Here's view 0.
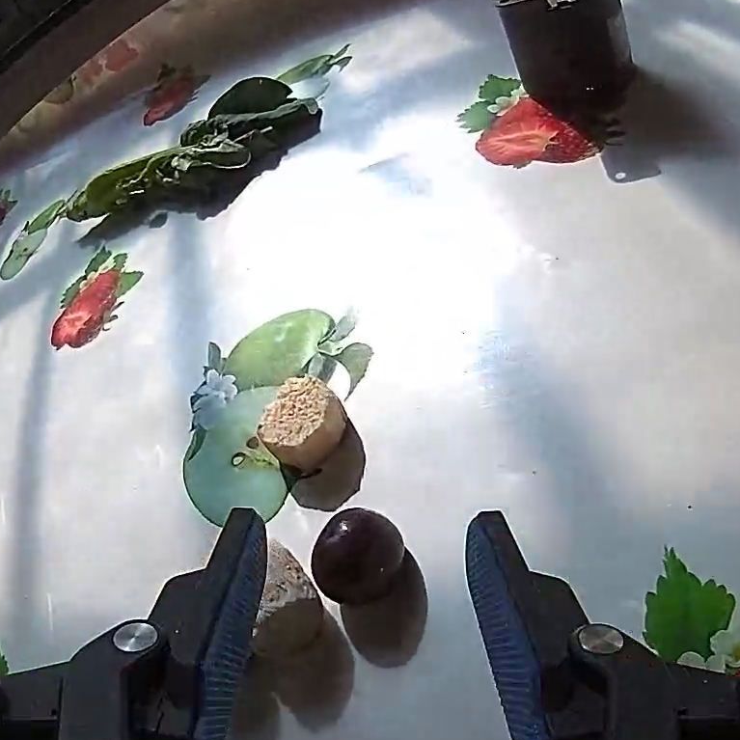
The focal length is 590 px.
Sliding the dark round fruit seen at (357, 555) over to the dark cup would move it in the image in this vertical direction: up.
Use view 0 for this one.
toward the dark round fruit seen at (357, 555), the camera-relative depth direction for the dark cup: closer
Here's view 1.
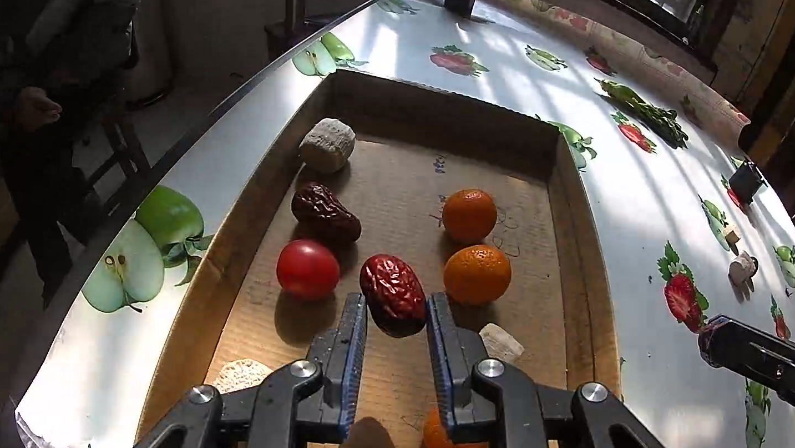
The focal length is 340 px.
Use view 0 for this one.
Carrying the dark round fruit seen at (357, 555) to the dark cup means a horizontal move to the right in the frame.
